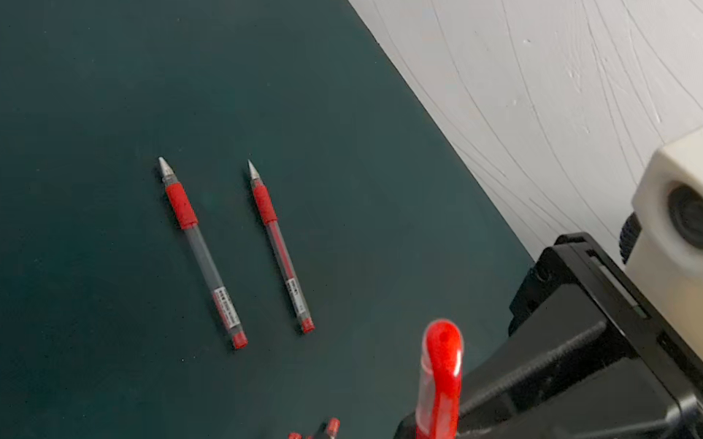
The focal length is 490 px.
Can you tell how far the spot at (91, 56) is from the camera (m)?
0.384
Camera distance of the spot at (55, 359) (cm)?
27.8
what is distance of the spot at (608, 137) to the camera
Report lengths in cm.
60.0
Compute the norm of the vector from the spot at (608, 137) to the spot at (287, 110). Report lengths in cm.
41.6
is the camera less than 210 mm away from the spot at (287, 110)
No.
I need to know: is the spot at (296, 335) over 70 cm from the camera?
No.
